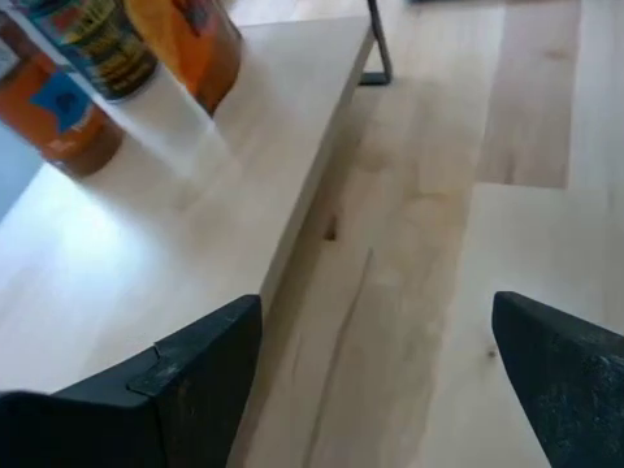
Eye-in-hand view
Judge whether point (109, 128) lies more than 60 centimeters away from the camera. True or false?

False.

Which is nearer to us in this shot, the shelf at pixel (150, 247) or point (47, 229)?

shelf at pixel (150, 247)

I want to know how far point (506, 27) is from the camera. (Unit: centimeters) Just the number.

27.4

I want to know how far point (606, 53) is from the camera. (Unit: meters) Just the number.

0.236

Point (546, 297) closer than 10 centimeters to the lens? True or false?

False.

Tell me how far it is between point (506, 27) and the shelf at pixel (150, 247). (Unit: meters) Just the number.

0.262

